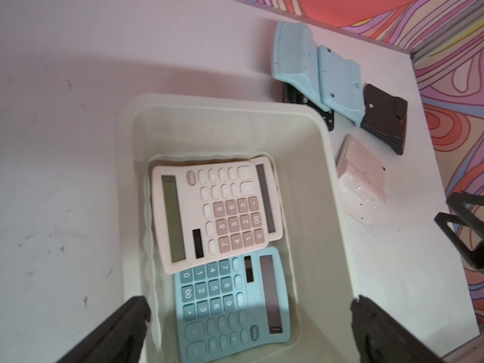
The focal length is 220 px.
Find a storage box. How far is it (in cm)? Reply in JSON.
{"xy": [178, 128], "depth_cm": 22.1}
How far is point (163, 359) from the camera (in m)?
0.262
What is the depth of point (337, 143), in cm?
45.7
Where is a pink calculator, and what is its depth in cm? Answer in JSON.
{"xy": [217, 210], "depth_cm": 28.0}
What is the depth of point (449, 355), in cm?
46.1
